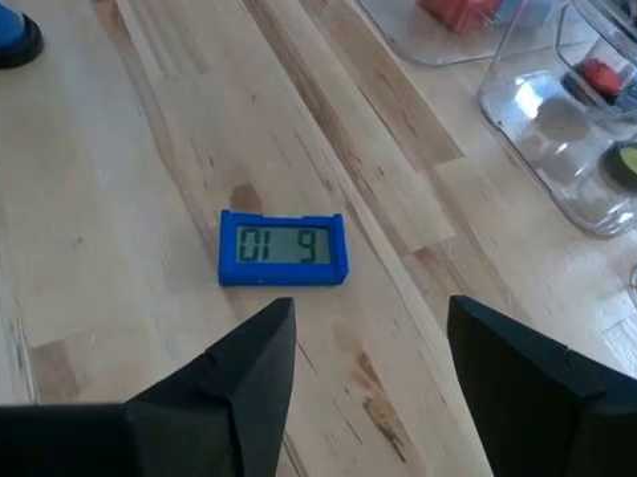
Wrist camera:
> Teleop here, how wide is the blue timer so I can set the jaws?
3.5 cm
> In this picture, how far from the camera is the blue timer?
21.3 cm
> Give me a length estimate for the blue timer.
6.2 cm
